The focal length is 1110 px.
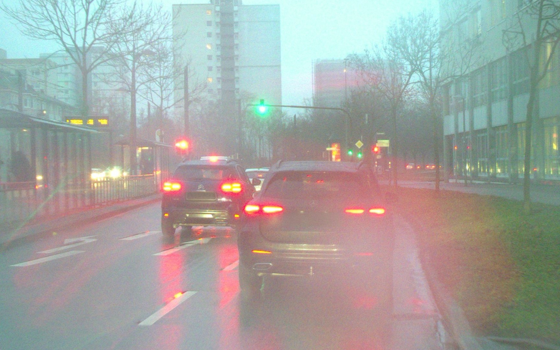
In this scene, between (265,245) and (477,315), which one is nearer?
(477,315)

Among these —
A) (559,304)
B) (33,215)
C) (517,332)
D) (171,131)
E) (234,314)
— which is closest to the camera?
(517,332)

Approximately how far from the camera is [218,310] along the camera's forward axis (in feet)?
40.1

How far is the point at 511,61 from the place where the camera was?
10241 mm

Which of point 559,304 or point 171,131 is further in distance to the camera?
point 171,131

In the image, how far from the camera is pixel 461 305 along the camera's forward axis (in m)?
11.8

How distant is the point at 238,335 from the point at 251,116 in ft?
7.93

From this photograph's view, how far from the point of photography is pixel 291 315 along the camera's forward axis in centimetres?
1219

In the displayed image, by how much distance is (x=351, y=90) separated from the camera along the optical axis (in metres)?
12.2

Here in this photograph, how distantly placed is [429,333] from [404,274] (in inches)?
71.9

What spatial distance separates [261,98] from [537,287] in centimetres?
368

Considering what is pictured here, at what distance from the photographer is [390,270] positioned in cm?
1224

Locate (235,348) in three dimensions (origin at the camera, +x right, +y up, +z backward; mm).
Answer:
(-496, -1912, -12244)

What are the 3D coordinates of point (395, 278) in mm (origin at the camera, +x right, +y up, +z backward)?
(1267, -1133, -12183)

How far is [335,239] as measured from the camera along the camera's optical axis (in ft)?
40.3

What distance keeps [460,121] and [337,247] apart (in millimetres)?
2620

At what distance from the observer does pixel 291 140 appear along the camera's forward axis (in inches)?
485

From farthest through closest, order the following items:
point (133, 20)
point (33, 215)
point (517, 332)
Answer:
point (133, 20) > point (33, 215) > point (517, 332)

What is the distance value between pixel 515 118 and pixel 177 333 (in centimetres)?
369

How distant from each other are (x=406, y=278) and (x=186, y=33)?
27.1 meters

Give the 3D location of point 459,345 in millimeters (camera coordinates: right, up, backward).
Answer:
(1671, -1571, -10265)

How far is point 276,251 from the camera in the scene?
12.3 metres

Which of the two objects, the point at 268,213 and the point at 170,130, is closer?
the point at 268,213
